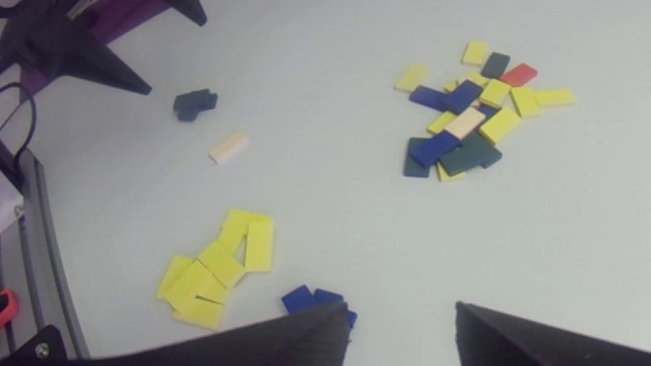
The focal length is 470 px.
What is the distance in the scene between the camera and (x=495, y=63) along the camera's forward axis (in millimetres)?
461

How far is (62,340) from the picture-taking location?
31.3 cm

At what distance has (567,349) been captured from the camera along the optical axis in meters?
0.071

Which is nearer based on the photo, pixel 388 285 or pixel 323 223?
pixel 388 285

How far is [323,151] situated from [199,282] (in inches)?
6.48

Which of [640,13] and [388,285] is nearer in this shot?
[388,285]

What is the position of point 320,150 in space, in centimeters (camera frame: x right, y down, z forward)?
(-0.4, -3.0, 43.0)

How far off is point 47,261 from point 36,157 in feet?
0.742

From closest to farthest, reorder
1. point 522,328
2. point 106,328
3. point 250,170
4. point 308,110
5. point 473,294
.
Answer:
point 522,328 < point 473,294 < point 106,328 < point 250,170 < point 308,110

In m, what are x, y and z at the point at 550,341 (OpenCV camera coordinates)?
(0.042, 0.031, 0.078)

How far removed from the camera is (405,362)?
29.3 centimetres

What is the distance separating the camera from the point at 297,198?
39.9 cm

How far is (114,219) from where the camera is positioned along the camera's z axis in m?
0.430

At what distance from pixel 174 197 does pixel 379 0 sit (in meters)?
0.372

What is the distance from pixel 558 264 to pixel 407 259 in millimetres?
115

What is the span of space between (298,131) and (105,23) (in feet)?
1.736

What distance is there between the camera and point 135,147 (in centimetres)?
49.3

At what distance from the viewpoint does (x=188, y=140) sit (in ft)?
1.576

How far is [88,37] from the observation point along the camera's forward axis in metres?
0.274

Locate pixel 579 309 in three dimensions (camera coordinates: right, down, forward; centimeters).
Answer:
(17.8, 9.2, 28.6)

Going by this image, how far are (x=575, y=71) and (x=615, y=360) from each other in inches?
18.25

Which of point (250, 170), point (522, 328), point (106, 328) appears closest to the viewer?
point (522, 328)

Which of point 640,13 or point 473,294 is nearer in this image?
point 473,294
